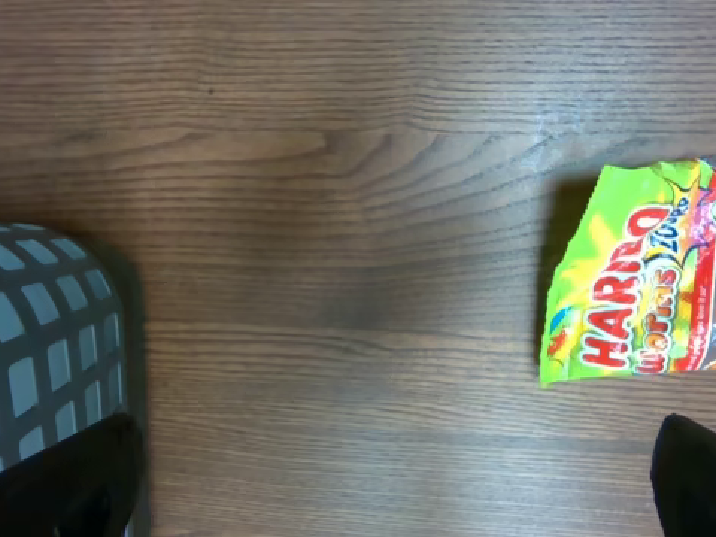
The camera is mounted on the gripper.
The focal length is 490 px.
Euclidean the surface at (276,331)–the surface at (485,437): 15.5cm
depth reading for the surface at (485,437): 31.6cm
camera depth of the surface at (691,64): 25.3cm
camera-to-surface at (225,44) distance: 29.1cm
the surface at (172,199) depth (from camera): 31.6cm
